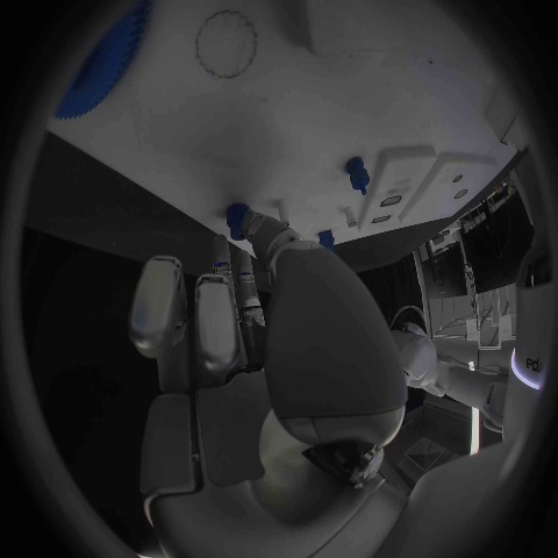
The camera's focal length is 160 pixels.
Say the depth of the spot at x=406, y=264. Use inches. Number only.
44.1
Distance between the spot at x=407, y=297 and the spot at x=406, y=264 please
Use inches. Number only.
9.3
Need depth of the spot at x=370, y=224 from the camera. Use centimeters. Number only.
17.5
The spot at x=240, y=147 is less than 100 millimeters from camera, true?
Yes.
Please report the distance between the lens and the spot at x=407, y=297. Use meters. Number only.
1.074
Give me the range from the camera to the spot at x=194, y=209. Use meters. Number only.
0.117
